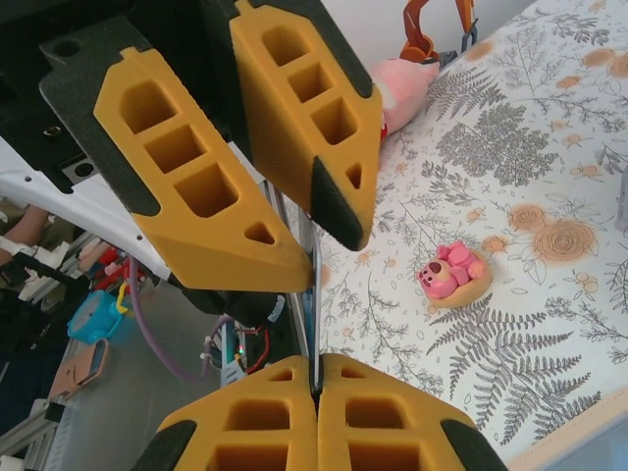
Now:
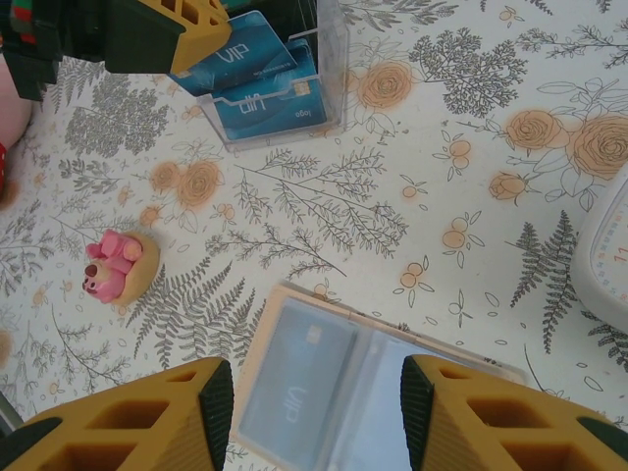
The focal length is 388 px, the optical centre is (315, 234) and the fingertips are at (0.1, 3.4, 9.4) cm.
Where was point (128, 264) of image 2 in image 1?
[466, 278]
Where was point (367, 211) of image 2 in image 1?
out of view
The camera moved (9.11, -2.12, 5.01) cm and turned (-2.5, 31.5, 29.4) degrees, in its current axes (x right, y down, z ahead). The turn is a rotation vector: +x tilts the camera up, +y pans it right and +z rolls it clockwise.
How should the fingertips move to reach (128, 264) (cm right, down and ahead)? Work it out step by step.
Same point in image 1: (466, 278)
Lens distortion: small
Corrected for the turn = (466, 278) rotated by (2.5, -31.5, -29.4) degrees = (252, 237)
Parallax in x = 252 - 128 = 124 px
Pixels from centre = 252 - 315 = -63 px
Depth = (focal length * move right - pixels from centre * move ahead) / parallax = (388 * 9.11 - (-63) * 5.01) / 124 = (3534.68 - (-315.63)) / 124 = 3850.31 / 124 = 31.1 cm
Right of the camera ~ -15.1 cm
Down from the camera ~ 2.4 cm
Offset = (right, down, depth) - fingertips = (-15.1, 2.4, 31.1) - (0.1, 3.4, 9.4) = (-15.2, -1.0, 21.7) cm
Would the fingertips close on that exact spot? no
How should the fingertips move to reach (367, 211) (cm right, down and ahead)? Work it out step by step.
Same point in image 1: out of view, so can't triangulate
Depth by eye ~ 26.3 cm
Right of the camera = (x - centre x) * depth / focal length = (367 - 315) * 26.3 / 388 = 3.5 cm
Down from the camera = (y - centre y) * depth / focal length = (211 - 234) * 26.3 / 388 = -1.6 cm
Offset = (right, down, depth) - fingertips = (3.5, -1.6, 26.3) - (0.1, 3.4, 9.4) = (3.4, -5.0, 16.9) cm
Would the fingertips close on that exact spot? no
